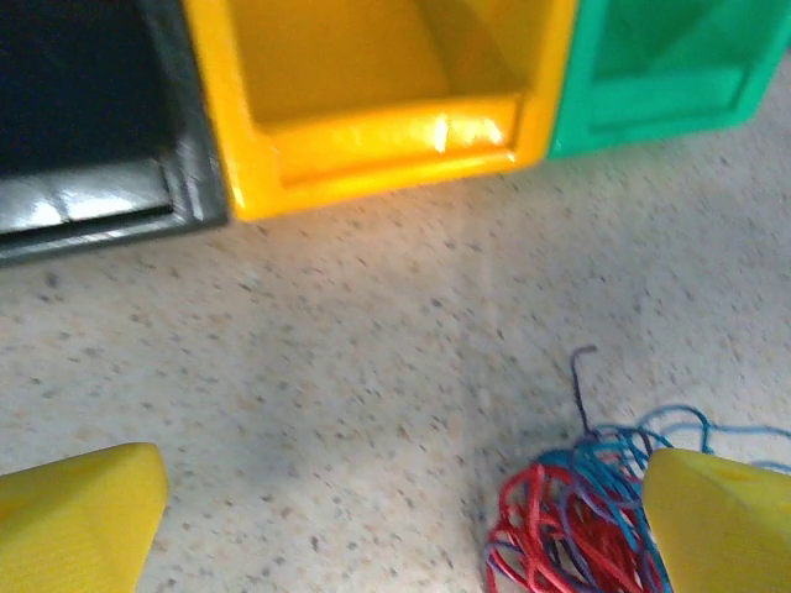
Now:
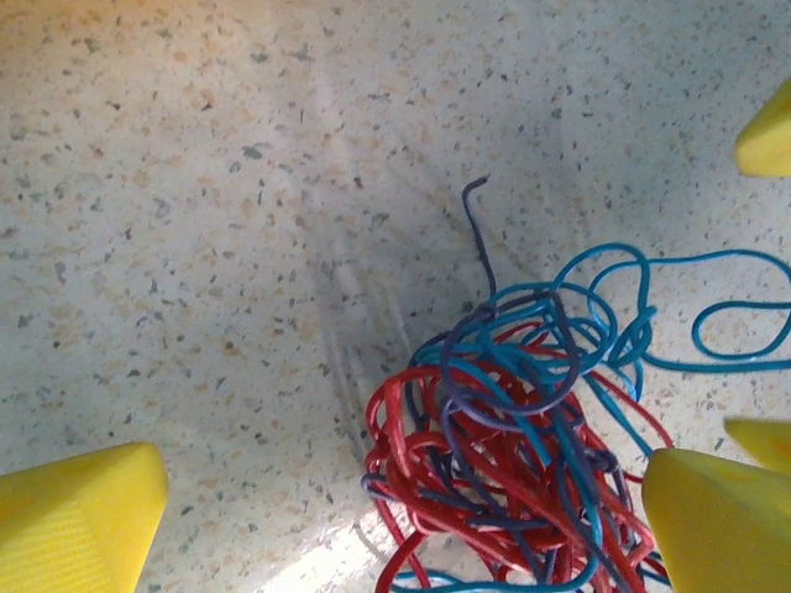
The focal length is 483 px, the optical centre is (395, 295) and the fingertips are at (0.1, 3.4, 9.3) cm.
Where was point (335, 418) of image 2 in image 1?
[461, 500]
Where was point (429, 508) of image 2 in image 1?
[551, 571]
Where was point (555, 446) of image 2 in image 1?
[641, 538]
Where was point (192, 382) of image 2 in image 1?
[373, 450]
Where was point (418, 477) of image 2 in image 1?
[543, 546]
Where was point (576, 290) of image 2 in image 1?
[654, 436]
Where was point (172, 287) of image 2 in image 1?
[373, 382]
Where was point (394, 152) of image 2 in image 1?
[525, 317]
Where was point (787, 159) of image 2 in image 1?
out of view
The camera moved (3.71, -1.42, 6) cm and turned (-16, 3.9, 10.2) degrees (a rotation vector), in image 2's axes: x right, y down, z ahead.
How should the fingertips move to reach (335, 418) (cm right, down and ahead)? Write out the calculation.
Match in image 1: (461, 500)
Lens distortion: small
Without the rotation = (461, 500) rotated by (16, -3.9, -10.2) degrees = (445, 343)
Parallax in x = 445 - 335 = 110 px
Pixels from centre = 445 - 395 = 50 px
Depth = (focal length × move right - pixels from centre × move ahead) / parallax = (483 × 3.71 - 50 × 6) / 110 = (1791.93 - 300) / 110 = 1491.93 / 110 = 13.6 cm
Right of the camera = (x - centre x) × depth / focal length = (335 - 395) × 13.6 / 483 = -1.7 cm
Down from the camera = (y - centre y) × depth / focal length = (418 - 295) × 13.6 / 483 = 3.5 cm
Offset = (right, down, depth) - fingertips = (-1.7, 3.5, 13.6) - (0.1, 3.4, 9.3) = (-1.8, 0.1, 4.3) cm
Between the fingers? no
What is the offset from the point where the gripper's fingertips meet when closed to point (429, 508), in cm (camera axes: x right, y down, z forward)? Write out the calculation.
Match in image 1: (551, 571)
Lens distortion: small
Without the rotation = (551, 571) rotated by (16, -3.9, -10.2) degrees = (532, 386)
Parallax in y = 386 - 508 = -122 px
Pixels from centre = 386 - 295 = 91 px
Depth = (focal length × move down - pixels from centre × move ahead) / parallax = (483 × (-1.42) - 91 × 6) / (-122) = (-685.86 - 546) / (-122) = -1231.86 / (-122) = 10.1 cm
Right of the camera = (x - centre x) × depth / focal length = (429 - 395) × 10.1 / 483 = 0.7 cm
Down from the camera = (y - centre y) × depth / focal length = (508 - 295) × 10.1 / 483 = 4.5 cm
Offset = (right, down, depth) - fingertips = (0.7, 4.5, 10.1) - (0.1, 3.4, 9.3) = (0.6, 1.1, 0.8) cm
Between the fingers? maybe
